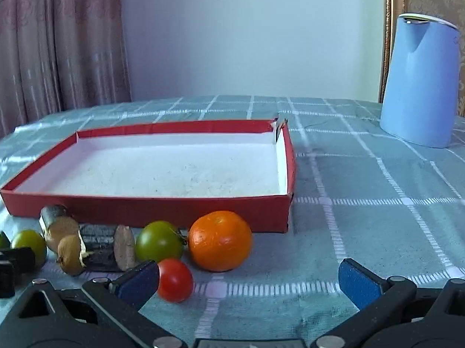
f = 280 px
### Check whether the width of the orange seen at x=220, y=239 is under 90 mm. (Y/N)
Y

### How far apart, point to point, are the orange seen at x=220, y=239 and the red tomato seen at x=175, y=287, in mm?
43

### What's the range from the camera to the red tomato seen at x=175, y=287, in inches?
6.1

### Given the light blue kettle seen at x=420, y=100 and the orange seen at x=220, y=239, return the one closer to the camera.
orange

